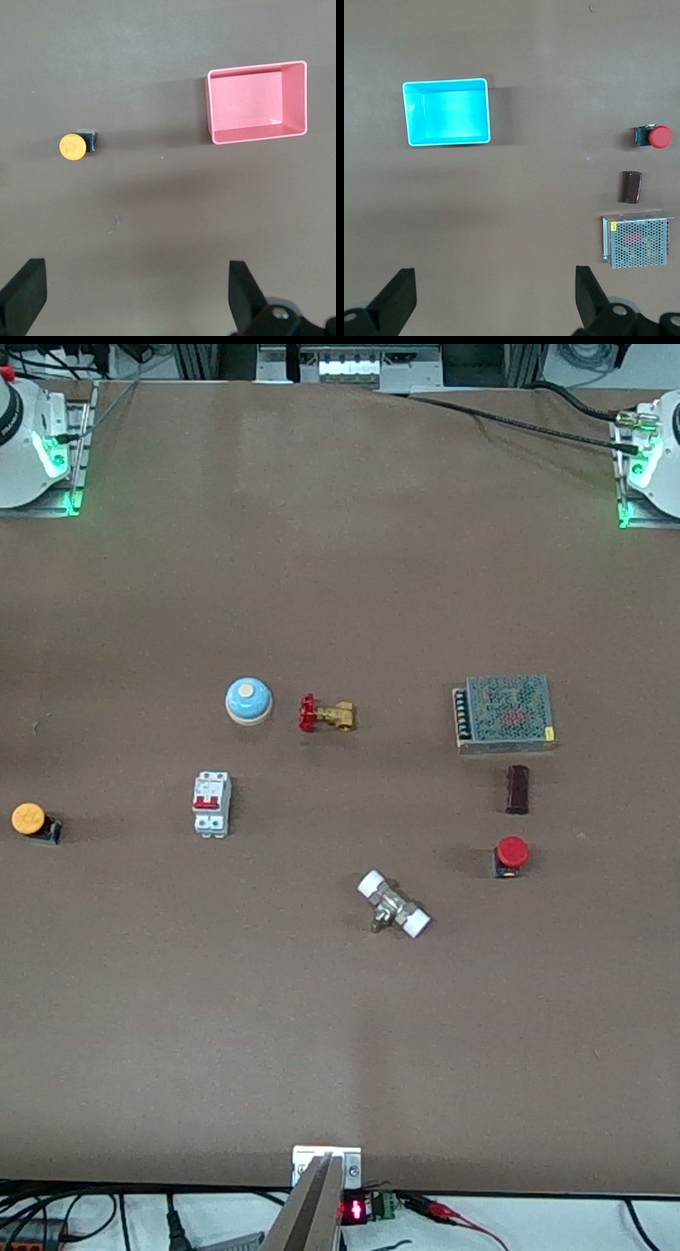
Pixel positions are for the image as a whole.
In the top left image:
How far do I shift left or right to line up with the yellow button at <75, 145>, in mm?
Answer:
Estimate: 111 mm left.
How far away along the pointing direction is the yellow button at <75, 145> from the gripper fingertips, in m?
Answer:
Roughly 0.296 m ahead of the tips.
